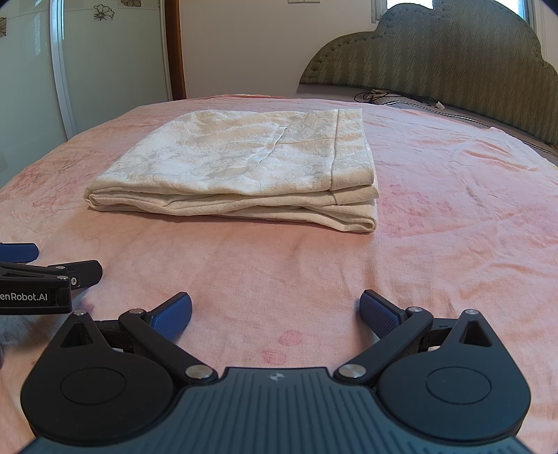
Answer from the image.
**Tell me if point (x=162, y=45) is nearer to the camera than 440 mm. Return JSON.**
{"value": false}

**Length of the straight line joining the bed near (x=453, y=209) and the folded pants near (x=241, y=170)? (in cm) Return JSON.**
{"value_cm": 21.6}

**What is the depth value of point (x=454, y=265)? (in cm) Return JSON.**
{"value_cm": 16.5}

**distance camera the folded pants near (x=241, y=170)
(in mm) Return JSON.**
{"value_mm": 207}

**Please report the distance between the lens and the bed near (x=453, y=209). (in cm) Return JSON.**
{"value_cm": 22.5}

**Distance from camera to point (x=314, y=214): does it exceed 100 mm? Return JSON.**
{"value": true}

